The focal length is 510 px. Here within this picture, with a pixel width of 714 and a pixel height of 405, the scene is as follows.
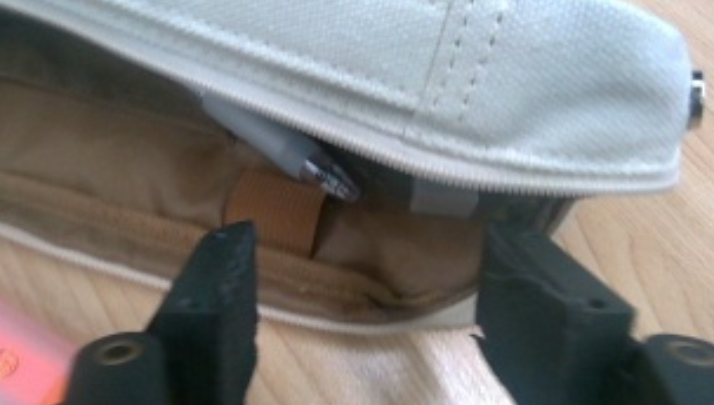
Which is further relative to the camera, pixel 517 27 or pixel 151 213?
pixel 151 213

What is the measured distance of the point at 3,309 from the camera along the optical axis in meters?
0.128

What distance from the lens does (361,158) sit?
0.151 meters

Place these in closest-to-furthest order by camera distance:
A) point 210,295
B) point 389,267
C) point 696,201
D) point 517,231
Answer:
point 210,295, point 517,231, point 389,267, point 696,201

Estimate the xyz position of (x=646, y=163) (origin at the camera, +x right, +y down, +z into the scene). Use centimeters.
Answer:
(4.8, -0.6, 8.9)

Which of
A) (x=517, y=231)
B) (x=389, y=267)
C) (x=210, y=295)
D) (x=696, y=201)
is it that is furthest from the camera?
(x=696, y=201)

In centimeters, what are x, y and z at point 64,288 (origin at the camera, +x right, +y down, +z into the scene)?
(-8.5, 2.5, 14.3)

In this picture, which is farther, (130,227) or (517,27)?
(130,227)

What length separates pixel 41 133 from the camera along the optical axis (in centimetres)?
15.5

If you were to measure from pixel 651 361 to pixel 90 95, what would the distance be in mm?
163

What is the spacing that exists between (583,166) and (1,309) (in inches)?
5.56

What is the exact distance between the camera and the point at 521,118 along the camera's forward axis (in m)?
0.085

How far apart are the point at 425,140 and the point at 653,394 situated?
0.162ft

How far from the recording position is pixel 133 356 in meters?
0.063

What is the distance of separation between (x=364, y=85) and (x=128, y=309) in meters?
0.099

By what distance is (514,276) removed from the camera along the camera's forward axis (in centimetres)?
8.4

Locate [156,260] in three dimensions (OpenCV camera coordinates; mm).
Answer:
(-56, 16, 140)

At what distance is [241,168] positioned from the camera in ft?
0.493

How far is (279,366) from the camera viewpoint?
0.137m

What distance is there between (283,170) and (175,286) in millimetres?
74

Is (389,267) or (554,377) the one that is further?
(389,267)

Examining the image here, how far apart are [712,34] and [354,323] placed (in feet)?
0.569

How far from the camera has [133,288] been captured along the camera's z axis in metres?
0.144
